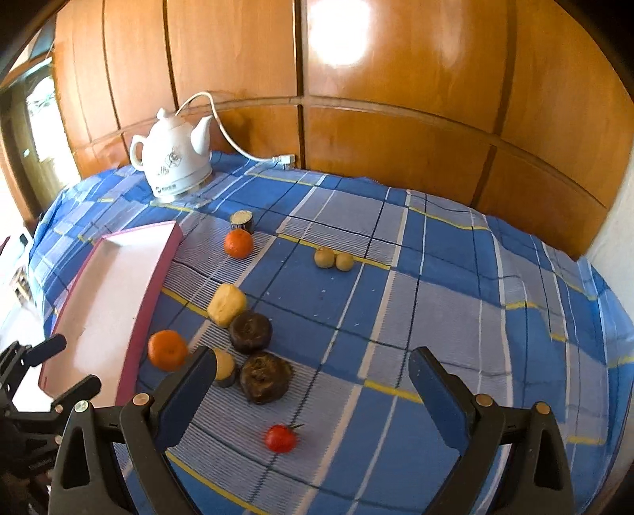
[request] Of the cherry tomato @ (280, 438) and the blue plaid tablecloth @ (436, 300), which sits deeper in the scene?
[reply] The blue plaid tablecloth
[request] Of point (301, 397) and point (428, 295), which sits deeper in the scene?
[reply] Point (428, 295)
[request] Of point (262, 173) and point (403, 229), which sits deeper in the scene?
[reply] Point (262, 173)
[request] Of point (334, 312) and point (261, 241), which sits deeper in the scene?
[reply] Point (261, 241)
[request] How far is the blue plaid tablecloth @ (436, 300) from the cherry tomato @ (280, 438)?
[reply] 0.231 m
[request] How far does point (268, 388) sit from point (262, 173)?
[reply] 0.433 m
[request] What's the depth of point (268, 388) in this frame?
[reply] 0.186 m
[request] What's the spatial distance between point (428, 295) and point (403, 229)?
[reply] 0.125 m
